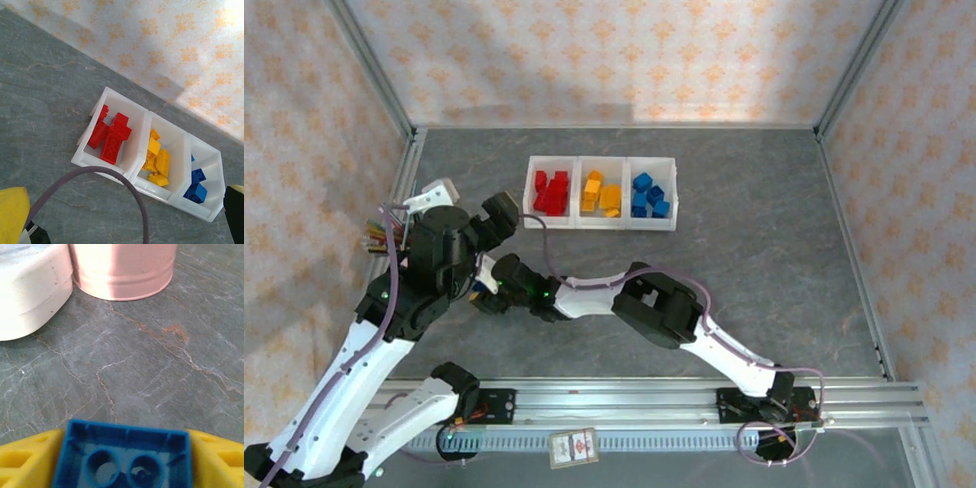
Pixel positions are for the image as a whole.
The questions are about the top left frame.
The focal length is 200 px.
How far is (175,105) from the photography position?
2.323 ft

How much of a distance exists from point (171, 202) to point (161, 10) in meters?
0.468

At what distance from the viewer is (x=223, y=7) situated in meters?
0.481

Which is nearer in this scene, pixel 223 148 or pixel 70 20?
pixel 70 20

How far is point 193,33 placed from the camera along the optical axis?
53.6 centimetres

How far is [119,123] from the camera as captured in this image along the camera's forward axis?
1.511 feet

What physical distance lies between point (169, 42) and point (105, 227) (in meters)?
0.495

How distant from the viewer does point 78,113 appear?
48.1 cm

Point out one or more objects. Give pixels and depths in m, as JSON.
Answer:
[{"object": "containers", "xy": [130, 176], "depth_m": 0.405}]

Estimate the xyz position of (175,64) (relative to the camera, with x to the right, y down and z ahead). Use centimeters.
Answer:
(16.4, -17.6, 61.4)

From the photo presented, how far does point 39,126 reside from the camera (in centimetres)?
41.5

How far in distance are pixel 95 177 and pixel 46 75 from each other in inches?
10.76

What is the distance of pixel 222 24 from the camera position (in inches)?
19.99

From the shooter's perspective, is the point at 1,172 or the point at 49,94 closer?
the point at 1,172

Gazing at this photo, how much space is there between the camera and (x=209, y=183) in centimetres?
51.8

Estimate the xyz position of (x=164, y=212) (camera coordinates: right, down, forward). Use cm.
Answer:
(9.7, 20.8, 45.5)

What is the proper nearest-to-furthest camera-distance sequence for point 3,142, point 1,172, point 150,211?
point 1,172 < point 3,142 < point 150,211

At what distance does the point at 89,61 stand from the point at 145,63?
172 mm
